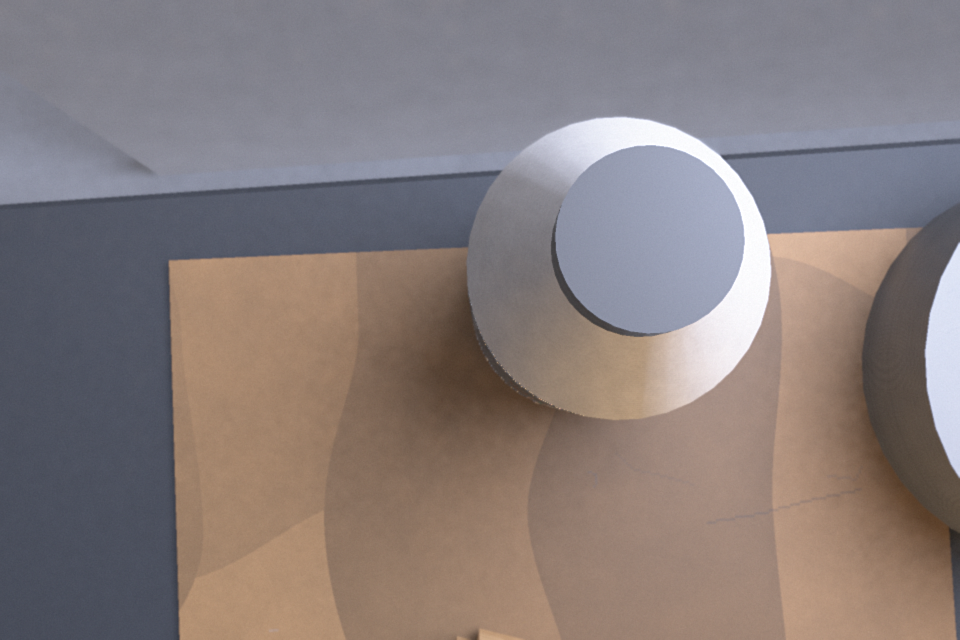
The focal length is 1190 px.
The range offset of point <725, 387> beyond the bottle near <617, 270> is 14 cm.
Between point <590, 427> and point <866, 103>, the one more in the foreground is point <590, 427>.
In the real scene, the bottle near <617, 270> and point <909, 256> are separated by 16 cm, point to point.
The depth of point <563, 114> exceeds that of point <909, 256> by 78 cm.
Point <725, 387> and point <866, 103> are 89 cm apart.
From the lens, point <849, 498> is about 33 cm away.
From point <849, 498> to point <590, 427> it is 7 cm.
